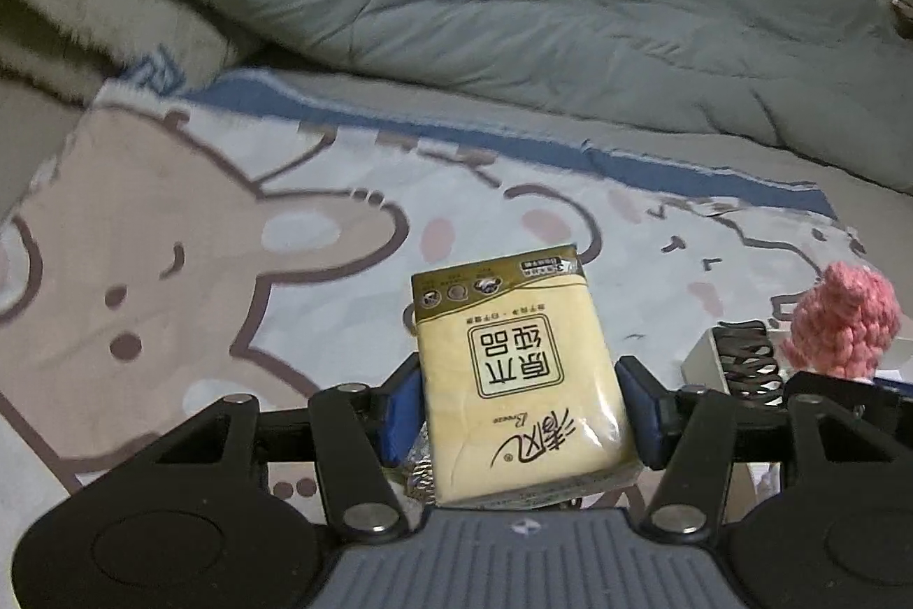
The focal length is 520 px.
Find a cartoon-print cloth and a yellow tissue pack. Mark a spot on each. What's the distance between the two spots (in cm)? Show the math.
Cartoon-print cloth: pixel (193, 256), depth ≈ 34.9 cm
Yellow tissue pack: pixel (523, 400), depth ≈ 12.1 cm
Offset across the image ≈ 25.9 cm
Depth offset = 34.9 − 12.1 = 22.8 cm
Straight-line distance = √(offset across the image² + depth offset²) = √(25.9² + 22.8²) = 34.5 cm
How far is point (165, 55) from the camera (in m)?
0.45
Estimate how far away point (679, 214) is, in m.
0.57
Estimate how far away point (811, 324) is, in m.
0.20
